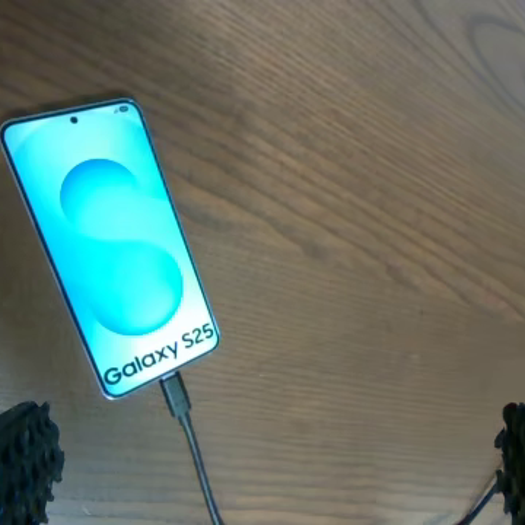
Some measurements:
Question: Should the hand be moved left or right to match up with the phone located at x=80, y=155?
Answer: left

Question: Homework: in the wrist camera image, how far above or below the gripper axis is the phone located at x=80, y=155? I need it in mm. Leave out the unit. Count down as positive.
Answer: -17

Question: Distance of the phone located at x=80, y=155 from the lens? I need it in mm. Leave out the unit.
Answer: 236

